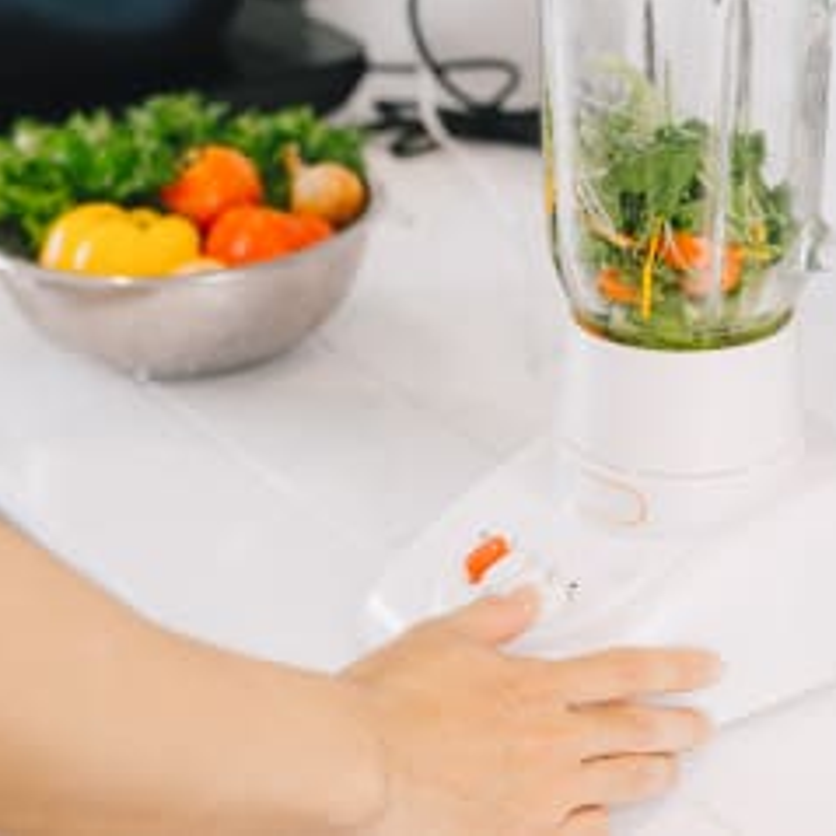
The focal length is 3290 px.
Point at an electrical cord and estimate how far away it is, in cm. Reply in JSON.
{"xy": [456, 68], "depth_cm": 225.2}
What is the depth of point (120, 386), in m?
1.831
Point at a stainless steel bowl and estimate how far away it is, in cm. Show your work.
Position in the image: (187, 306)
Endpoints: (29, 316), (351, 288)
Size in pixels = sqrt((351 - 29)^2 + (316 - 288)^2) = 323 px
Actual size ≈ 17.6 cm
Distance = focal length * actual size / size in pixels = 3290 * 17.6 / 323 = 179.3 cm
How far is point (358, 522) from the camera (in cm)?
167.9
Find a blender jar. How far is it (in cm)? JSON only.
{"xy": [701, 106], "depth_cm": 152.6}
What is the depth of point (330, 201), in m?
1.850
